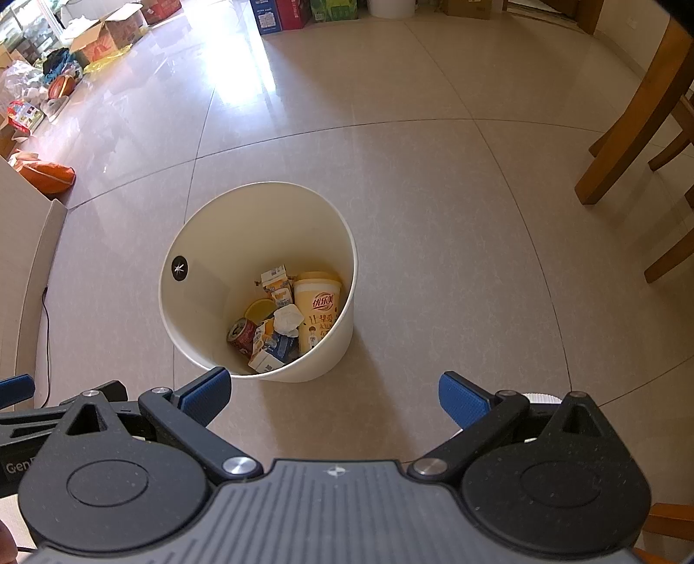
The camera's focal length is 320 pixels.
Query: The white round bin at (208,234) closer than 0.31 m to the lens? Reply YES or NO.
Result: NO
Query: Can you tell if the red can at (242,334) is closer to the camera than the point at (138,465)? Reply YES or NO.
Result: NO
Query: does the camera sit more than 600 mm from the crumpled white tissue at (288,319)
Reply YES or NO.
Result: NO
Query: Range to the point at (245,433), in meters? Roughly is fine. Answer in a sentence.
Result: The distance from the camera to the point at (245,433) is 0.54 m.
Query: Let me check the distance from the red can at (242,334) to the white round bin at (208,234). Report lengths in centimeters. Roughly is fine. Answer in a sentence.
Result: The vector from the red can at (242,334) to the white round bin at (208,234) has a length of 16 cm.
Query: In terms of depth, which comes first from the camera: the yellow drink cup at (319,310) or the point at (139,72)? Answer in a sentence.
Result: Out of the yellow drink cup at (319,310) and the point at (139,72), closest to the camera is the yellow drink cup at (319,310).
